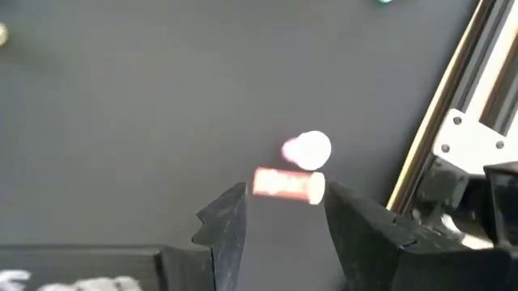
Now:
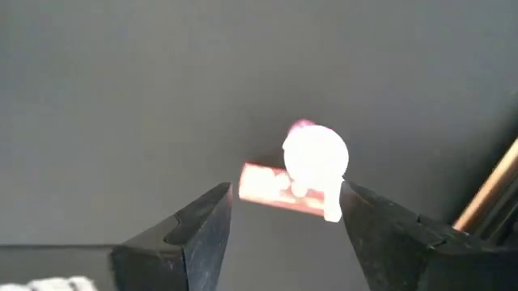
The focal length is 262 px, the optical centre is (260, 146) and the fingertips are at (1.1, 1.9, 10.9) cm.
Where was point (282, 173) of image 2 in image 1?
[282, 172]
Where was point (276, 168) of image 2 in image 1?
[278, 169]
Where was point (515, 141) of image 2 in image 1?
[416, 135]
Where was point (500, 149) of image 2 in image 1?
[408, 143]
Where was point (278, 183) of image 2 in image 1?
[280, 181]
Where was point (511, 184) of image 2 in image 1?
[420, 166]
